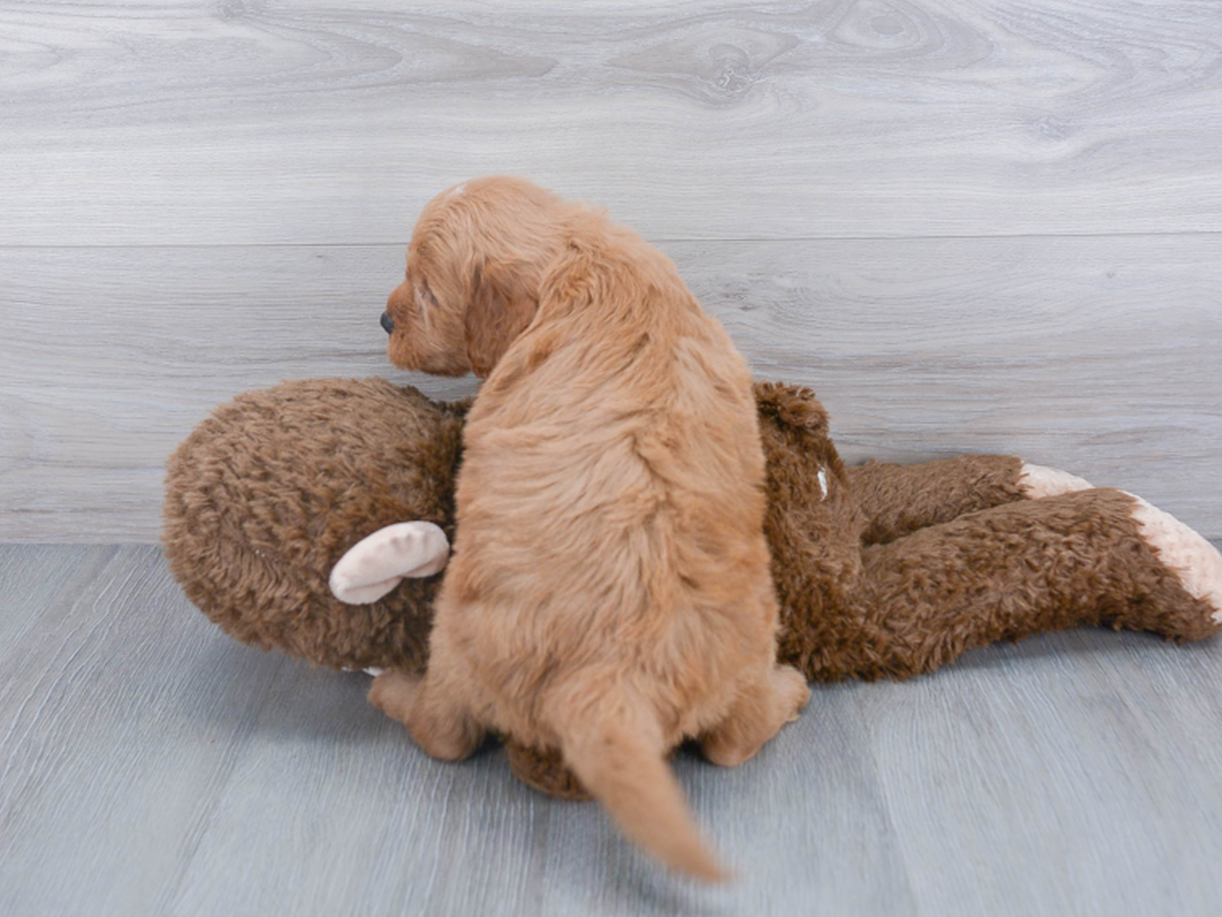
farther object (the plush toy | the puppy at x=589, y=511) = plush toy
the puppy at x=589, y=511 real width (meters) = 0.145
